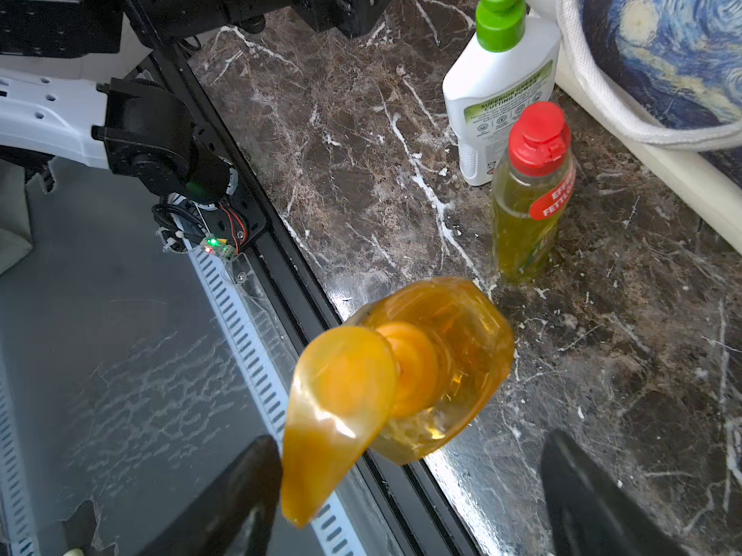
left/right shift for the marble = Right: 0.262 metres.
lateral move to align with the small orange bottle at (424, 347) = Right: 0.004 metres.
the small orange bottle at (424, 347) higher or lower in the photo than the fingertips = Higher.
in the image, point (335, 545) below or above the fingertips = Below.
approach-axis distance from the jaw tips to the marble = 0.148 metres.
